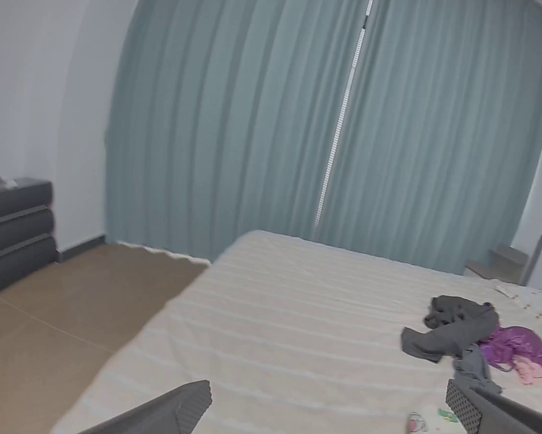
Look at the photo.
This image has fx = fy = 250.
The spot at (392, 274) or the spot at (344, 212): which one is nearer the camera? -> The spot at (392, 274)
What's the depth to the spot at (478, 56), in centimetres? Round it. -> Approximately 129 cm
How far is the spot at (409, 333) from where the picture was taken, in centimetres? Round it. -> Approximately 62 cm
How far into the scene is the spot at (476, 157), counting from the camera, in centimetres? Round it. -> Approximately 142 cm
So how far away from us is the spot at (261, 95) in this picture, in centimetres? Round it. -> Approximately 162 cm
